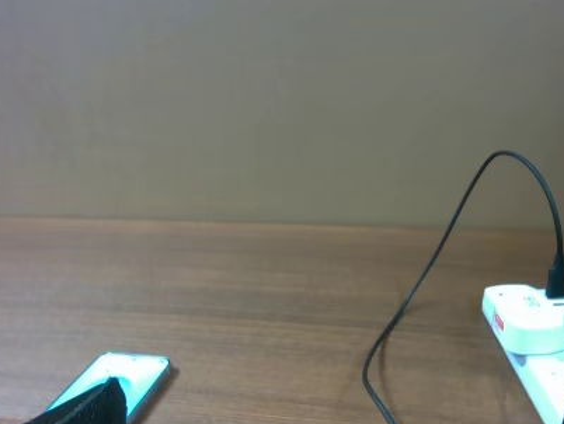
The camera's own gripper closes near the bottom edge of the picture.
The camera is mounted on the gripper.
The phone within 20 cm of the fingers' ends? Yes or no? No.
